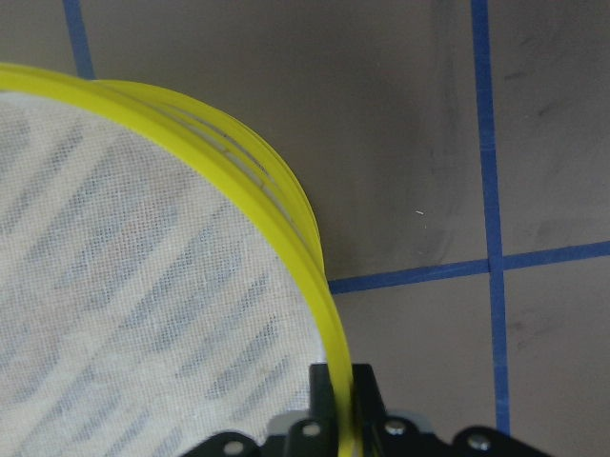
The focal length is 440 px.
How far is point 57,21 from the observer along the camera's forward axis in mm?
260

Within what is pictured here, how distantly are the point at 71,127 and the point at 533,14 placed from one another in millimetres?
263

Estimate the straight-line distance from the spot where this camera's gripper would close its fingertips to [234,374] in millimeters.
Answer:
41

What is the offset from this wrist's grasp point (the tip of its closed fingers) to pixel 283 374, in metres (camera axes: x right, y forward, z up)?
(-0.021, 0.009, 0.003)

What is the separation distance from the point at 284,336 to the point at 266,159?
0.125 m

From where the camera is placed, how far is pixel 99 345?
0.167m

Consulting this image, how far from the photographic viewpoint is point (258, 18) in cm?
26.2

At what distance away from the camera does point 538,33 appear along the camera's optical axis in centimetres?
26.8

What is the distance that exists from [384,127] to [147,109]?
0.593ft

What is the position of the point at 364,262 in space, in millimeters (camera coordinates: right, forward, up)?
(36, 293, -24)

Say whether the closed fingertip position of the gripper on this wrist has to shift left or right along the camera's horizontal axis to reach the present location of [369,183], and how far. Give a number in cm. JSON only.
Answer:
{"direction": "right", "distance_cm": 2.7}

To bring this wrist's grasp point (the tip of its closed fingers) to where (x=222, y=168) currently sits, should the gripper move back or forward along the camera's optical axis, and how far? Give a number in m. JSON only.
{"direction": "back", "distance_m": 0.033}

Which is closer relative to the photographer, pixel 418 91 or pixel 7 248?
pixel 7 248

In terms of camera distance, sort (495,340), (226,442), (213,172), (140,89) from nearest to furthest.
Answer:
(226,442)
(213,172)
(140,89)
(495,340)

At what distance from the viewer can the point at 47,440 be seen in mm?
173

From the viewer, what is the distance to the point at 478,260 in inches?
11.59

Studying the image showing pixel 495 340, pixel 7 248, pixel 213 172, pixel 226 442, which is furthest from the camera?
pixel 495 340

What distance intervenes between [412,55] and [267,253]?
0.581 feet

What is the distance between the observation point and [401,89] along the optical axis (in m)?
0.272

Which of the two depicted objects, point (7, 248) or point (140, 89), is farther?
point (140, 89)

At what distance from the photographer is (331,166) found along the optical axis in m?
0.280

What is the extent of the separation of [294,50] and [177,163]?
149 millimetres

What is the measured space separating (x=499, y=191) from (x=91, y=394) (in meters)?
0.253

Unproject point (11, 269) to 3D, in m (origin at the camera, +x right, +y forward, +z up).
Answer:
(-0.109, 0.160, -0.016)

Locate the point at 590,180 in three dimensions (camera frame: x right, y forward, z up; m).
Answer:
(0.182, 0.286, 0.029)

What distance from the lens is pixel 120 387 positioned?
17.0cm
